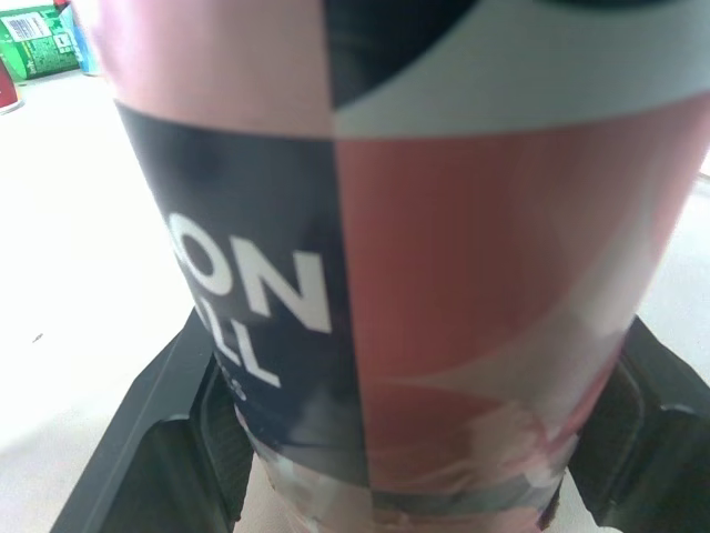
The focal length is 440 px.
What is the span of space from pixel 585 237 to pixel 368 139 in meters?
0.026

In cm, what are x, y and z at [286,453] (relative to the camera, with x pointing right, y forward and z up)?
(-1.0, 6.0, -2.6)

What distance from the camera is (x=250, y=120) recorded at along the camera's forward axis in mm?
41

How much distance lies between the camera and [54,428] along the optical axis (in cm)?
11.1

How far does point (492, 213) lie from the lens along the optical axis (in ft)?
0.140

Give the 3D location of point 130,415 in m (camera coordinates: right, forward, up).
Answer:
(-0.030, 0.059, -0.021)

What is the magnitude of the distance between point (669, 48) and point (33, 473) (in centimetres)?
13.7

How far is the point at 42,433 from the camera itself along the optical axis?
0.110 metres

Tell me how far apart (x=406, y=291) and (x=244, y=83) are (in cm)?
2.6

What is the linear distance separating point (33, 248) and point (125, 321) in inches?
3.09

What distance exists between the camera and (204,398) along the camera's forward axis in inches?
2.38

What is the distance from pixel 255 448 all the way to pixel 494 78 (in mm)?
60

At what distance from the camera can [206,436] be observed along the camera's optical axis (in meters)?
0.061

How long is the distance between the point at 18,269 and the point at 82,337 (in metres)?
0.062

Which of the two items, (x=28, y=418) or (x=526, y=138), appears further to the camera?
(x=28, y=418)

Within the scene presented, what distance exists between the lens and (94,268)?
0.170 m

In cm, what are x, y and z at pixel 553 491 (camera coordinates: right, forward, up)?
(3.1, 6.8, -3.6)

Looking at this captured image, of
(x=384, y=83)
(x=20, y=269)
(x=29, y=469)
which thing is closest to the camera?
(x=384, y=83)

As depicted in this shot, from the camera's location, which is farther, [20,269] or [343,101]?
[20,269]

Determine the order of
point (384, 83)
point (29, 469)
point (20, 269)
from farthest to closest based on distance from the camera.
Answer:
point (20, 269) > point (29, 469) > point (384, 83)

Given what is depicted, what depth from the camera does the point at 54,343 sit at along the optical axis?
0.448 feet

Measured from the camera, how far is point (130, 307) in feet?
0.490

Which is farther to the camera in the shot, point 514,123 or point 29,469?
point 29,469
